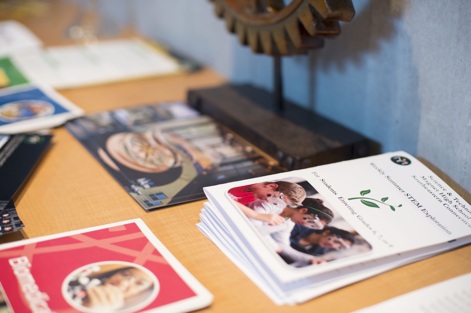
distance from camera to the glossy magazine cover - 72.0 centimetres
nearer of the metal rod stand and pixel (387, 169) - pixel (387, 169)
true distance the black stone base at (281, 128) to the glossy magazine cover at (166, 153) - 12.6 centimetres
